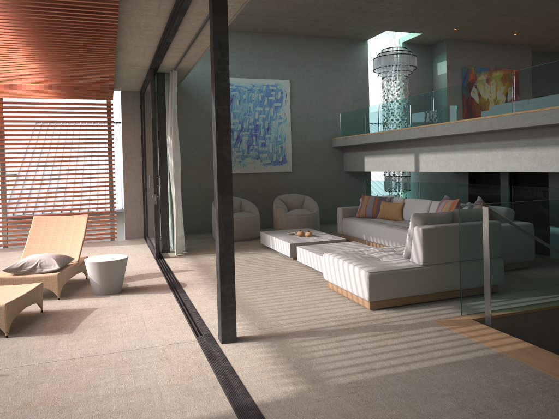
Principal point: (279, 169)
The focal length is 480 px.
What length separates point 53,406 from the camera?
9.39ft

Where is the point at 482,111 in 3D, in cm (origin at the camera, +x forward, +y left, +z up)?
(693, -291, 83)

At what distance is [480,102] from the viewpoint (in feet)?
22.8

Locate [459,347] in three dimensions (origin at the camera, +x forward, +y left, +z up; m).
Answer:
(3.56, -1.33, -1.31)

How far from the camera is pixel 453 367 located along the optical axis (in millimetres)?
3210

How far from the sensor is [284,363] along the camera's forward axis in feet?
11.0

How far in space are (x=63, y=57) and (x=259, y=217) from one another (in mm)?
4617

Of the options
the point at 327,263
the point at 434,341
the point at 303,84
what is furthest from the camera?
the point at 303,84

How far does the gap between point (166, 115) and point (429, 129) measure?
4.45 m

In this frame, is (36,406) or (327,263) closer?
(36,406)

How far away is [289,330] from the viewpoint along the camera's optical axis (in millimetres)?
4018

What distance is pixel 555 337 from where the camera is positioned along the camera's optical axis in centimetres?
450

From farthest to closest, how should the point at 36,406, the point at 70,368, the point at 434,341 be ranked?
the point at 434,341, the point at 70,368, the point at 36,406

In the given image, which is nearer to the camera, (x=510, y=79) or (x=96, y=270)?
(x=96, y=270)

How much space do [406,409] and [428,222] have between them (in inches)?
94.0

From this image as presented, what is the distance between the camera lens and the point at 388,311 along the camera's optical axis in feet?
14.6

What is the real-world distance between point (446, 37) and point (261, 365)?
1012 cm

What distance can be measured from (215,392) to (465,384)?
1.54 m

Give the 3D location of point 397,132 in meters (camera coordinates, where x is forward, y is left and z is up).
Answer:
(8.60, -2.11, 0.65)

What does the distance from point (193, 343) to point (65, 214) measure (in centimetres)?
649

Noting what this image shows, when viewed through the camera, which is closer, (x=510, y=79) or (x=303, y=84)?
(x=510, y=79)

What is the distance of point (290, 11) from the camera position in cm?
918

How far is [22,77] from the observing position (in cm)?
707
